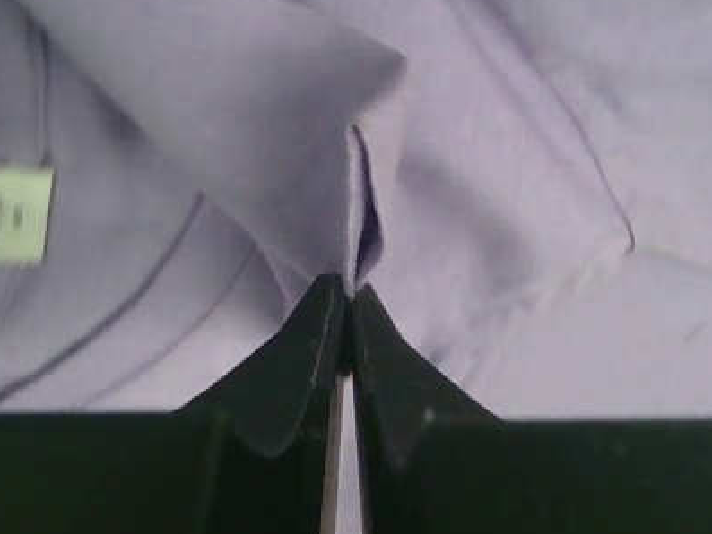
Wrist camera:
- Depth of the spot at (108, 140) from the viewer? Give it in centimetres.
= 16.6
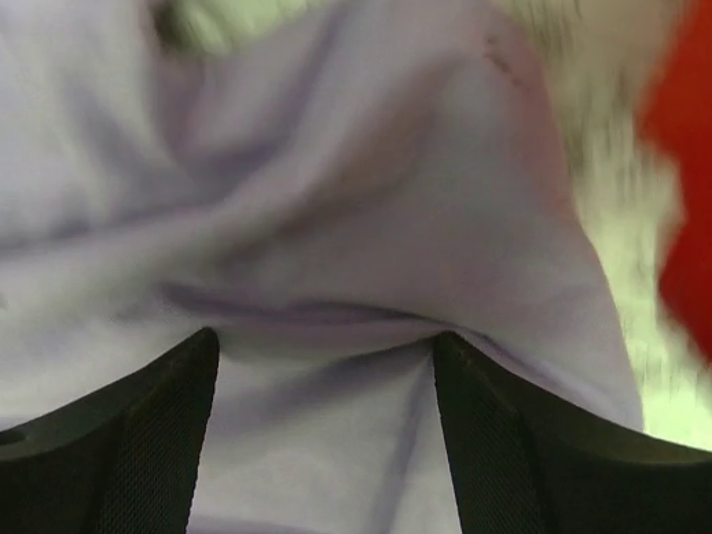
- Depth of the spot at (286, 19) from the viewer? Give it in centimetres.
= 12.0
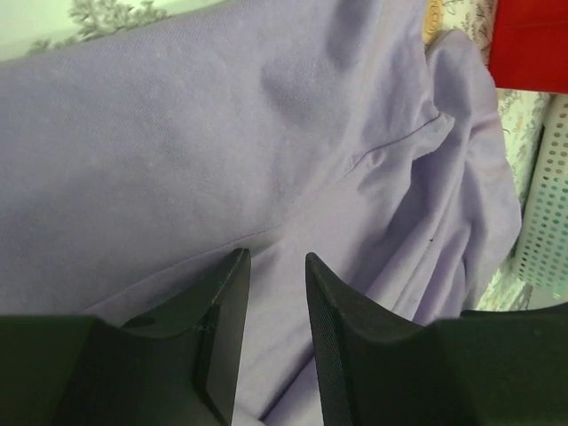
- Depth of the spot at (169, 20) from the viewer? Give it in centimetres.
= 10.2
